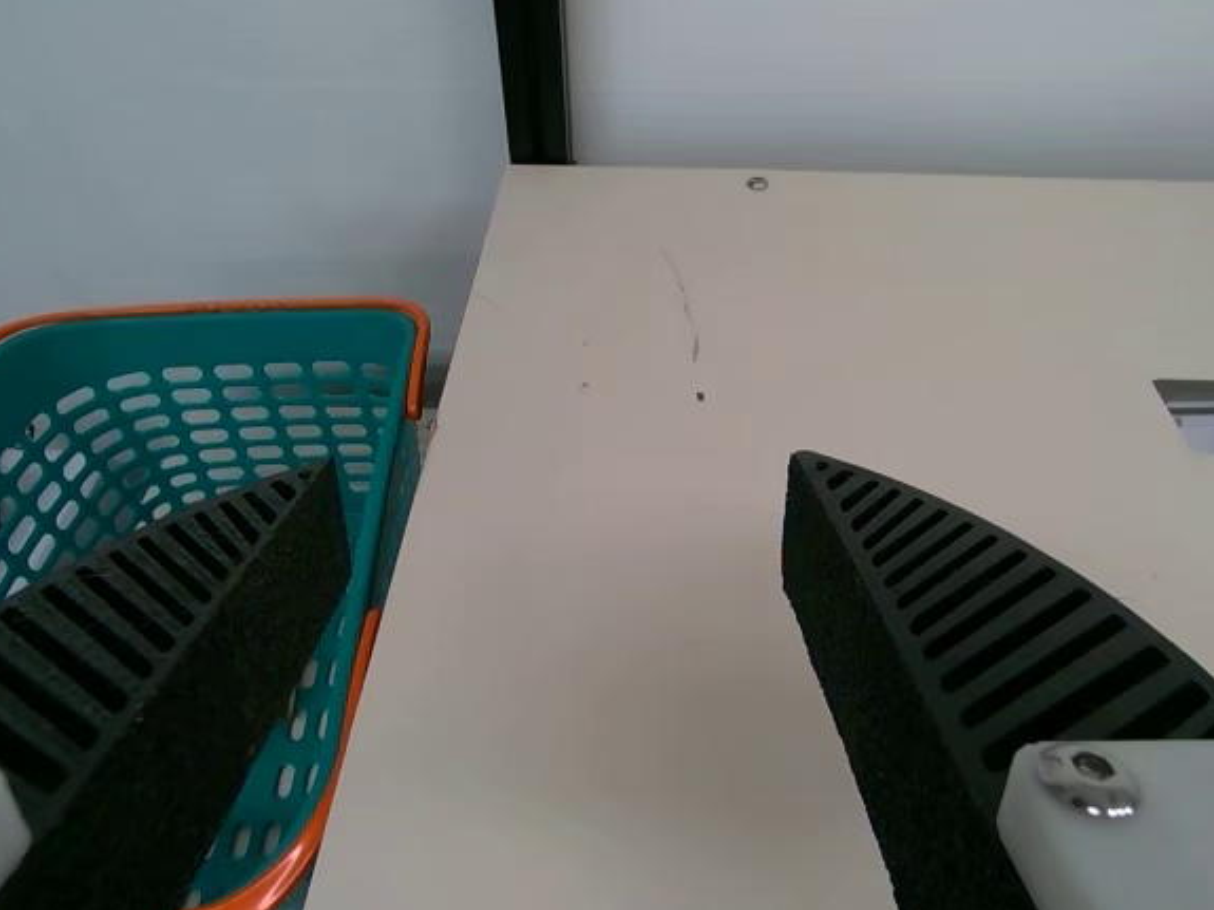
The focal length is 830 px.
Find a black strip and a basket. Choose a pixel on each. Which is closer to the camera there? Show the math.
Black strip: pixel (520, 15), depth ≈ 48.4 cm
Basket: pixel (93, 423), depth ≈ 56.3 cm
Compare the depths: 48.4 < 56.3
Closer: black strip
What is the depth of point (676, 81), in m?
0.548
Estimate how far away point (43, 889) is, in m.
0.067
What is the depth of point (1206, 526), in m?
0.348
